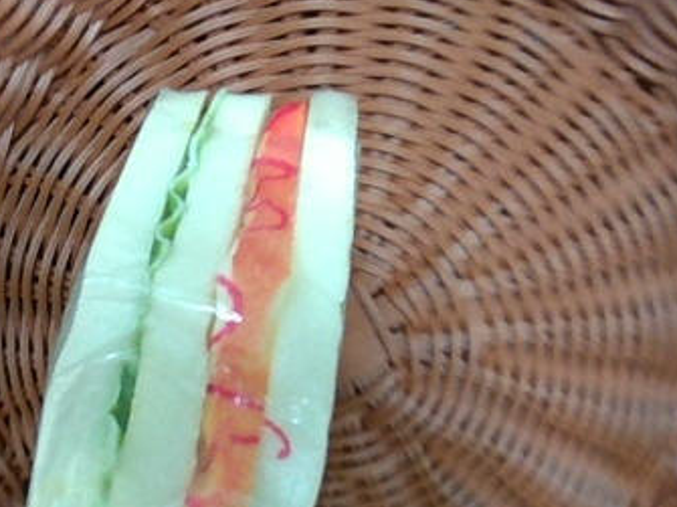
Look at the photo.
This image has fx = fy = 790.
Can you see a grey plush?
No.
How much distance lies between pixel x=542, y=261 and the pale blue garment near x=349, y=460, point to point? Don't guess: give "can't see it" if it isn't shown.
can't see it
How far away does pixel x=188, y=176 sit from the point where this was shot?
17.0 centimetres.
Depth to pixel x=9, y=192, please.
22.8 centimetres.
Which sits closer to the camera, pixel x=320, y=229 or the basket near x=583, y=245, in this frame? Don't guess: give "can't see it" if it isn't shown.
Pixel x=320, y=229.
